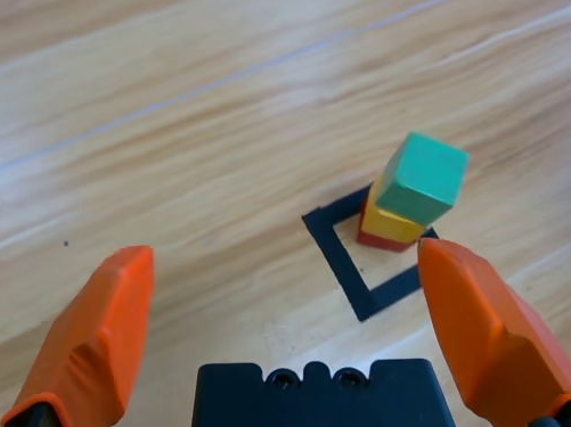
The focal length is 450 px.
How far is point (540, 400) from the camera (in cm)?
8.7
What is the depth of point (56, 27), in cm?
43.6
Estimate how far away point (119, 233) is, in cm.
37.7
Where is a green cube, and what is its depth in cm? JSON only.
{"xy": [423, 178], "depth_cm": 27.8}
